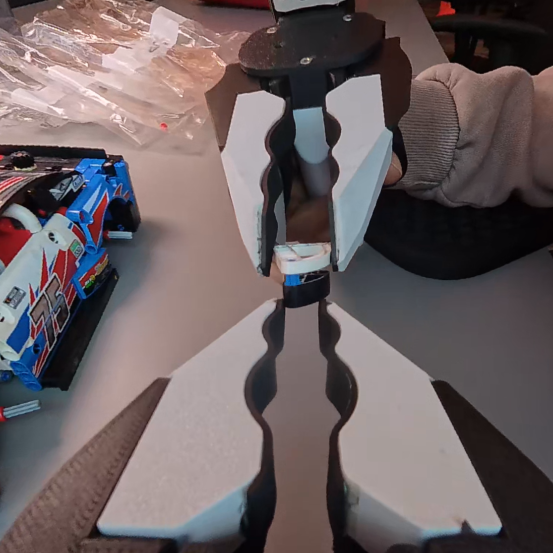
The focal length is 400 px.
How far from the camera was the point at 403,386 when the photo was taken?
0.089 m

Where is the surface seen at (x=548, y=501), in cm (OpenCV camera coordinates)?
(4.7, 3.9, 5.9)

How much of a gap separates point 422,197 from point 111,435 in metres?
0.302

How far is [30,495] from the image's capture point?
166mm

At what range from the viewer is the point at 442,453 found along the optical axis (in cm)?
7.0

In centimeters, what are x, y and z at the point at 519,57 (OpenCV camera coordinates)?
(50.8, -43.1, 87.5)

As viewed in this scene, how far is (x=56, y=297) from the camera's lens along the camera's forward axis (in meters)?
0.230

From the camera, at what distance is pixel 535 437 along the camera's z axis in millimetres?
181

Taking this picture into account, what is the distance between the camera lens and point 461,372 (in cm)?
21.5

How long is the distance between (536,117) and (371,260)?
5.87 inches

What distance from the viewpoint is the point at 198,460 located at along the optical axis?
0.071 meters

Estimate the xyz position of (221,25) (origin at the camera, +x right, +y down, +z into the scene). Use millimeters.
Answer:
(-90, -439, 831)

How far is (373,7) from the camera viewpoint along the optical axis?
3.347 feet

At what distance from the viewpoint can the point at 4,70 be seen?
0.500 metres
